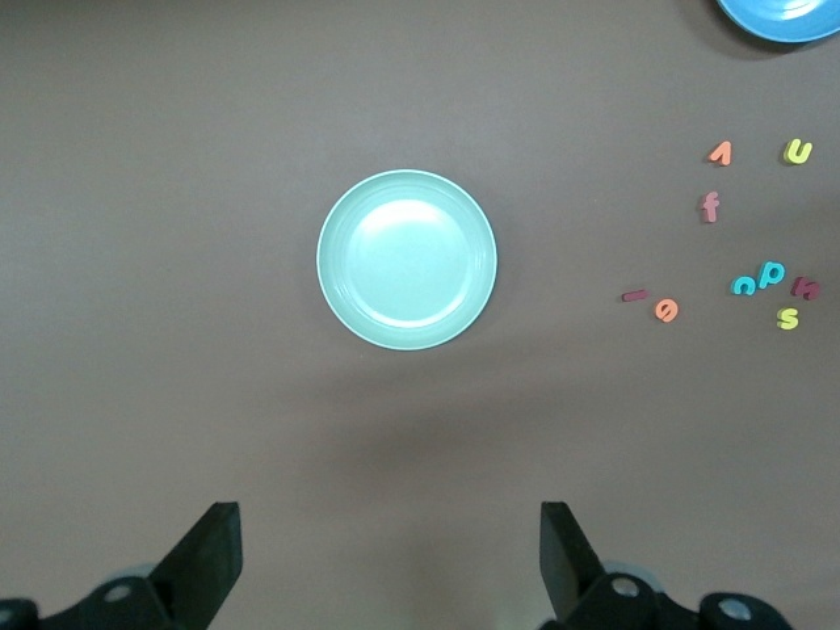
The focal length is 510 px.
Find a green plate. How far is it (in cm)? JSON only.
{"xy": [407, 246], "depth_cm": 57.5}
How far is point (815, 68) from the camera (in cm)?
54.5
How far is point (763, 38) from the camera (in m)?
0.540
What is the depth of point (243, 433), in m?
0.614
